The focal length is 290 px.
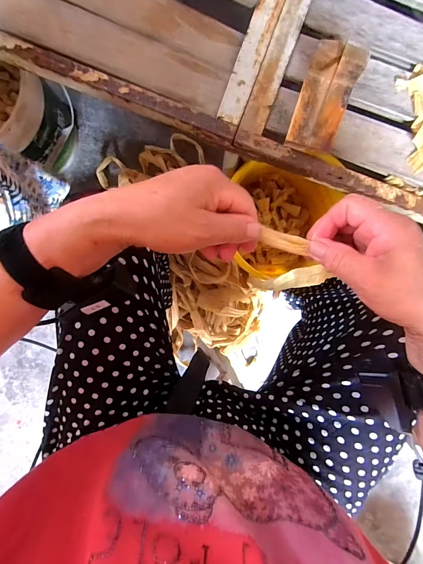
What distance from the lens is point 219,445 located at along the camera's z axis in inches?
11.22

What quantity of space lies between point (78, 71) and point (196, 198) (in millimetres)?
332

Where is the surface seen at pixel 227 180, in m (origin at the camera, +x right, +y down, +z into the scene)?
(0.012, -0.077, 0.222)

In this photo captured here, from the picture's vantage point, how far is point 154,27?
39.2 cm

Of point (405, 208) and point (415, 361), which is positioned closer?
point (415, 361)

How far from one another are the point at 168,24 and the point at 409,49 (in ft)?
1.060

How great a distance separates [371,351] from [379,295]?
18.4 centimetres

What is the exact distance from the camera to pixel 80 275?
0.219 meters

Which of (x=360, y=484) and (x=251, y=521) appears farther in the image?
(x=360, y=484)

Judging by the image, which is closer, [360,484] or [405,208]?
[360,484]

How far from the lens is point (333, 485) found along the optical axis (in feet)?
1.137

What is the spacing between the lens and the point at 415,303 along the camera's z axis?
7.71 inches

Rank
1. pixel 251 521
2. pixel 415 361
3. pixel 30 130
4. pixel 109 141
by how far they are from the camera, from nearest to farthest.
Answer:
1. pixel 251 521
2. pixel 415 361
3. pixel 30 130
4. pixel 109 141

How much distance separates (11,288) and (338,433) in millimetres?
369

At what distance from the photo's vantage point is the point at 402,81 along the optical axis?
393 millimetres

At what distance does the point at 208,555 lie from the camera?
6.79 inches

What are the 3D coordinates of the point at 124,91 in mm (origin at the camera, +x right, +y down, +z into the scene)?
(-118, -257, 394)

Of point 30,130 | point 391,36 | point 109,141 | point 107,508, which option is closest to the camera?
point 107,508

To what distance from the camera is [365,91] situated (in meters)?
0.400

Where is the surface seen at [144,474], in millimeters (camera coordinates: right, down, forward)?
(-47, 135, 205)

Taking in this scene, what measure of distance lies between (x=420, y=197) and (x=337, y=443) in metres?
0.345

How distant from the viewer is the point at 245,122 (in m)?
0.406

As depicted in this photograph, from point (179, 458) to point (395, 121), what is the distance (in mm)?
486
